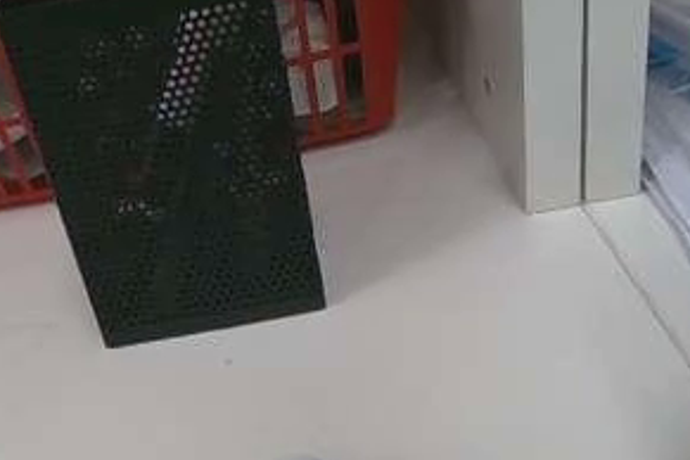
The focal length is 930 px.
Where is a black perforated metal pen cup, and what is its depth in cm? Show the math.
Pixel: (152, 67)
Edges: (44, 152), (289, 105)
Apparent size = sqrt((289 - 44)^2 + (152 - 105)^2) = 249 px
Physical size ≈ 6.9 cm
Distance from the camera = focal length * physical size / apparent size = 930 * 6.9 / 249 = 25.8 cm
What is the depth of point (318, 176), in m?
0.364
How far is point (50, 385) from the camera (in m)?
0.289
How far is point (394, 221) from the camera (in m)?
0.328
